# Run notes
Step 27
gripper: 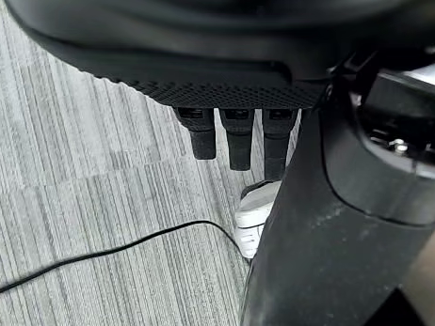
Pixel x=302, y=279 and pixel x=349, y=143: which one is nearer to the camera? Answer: pixel x=349, y=143
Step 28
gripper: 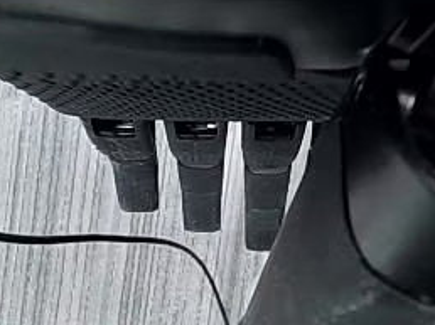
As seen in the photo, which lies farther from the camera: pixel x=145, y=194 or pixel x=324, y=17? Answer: pixel x=145, y=194
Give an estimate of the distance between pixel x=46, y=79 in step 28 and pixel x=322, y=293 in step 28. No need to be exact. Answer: 5 cm
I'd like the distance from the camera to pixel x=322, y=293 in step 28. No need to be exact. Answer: 6 cm
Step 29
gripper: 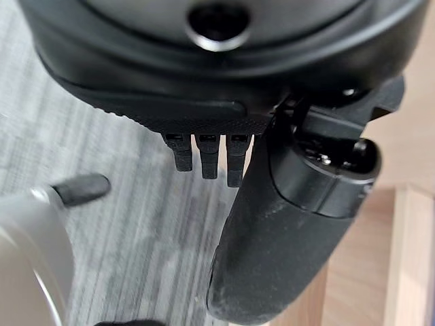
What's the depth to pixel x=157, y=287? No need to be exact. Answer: 59 cm
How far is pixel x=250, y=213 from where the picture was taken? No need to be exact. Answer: 7 cm
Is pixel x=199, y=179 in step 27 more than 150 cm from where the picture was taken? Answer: no
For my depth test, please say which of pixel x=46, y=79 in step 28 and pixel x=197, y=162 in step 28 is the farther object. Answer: pixel x=197, y=162 in step 28
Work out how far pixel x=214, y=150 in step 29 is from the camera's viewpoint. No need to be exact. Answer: 14 cm
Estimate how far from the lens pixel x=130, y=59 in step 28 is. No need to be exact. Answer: 7 cm
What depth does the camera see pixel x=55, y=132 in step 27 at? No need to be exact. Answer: 71 cm
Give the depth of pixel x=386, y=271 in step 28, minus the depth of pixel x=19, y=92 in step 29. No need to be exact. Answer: -44 cm
